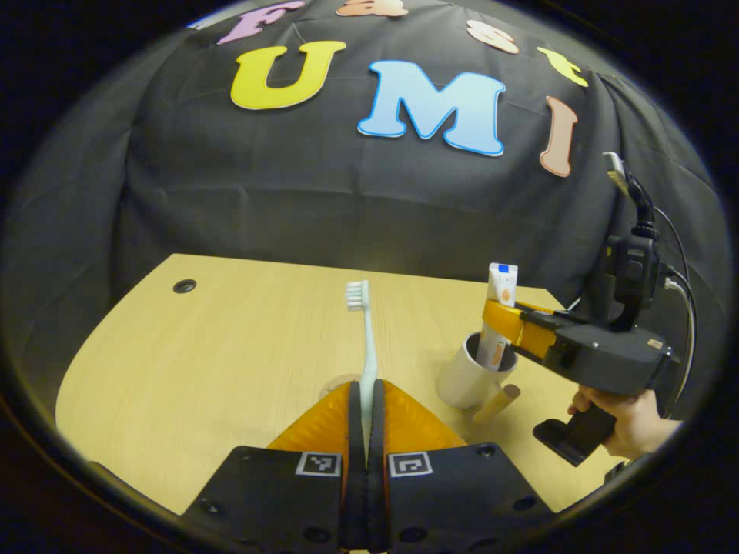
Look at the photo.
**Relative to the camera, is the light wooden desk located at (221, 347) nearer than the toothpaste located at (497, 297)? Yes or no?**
No

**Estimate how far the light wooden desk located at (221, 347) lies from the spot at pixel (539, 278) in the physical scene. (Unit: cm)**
About 107.5 cm apart.

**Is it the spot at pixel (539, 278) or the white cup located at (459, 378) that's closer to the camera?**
The white cup located at (459, 378) sits closer.

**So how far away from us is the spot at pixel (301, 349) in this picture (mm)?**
About 385 mm from the camera.

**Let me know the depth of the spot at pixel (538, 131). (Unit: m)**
About 0.543 m from the camera.

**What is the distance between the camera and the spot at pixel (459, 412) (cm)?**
It's about 30.1 cm away.

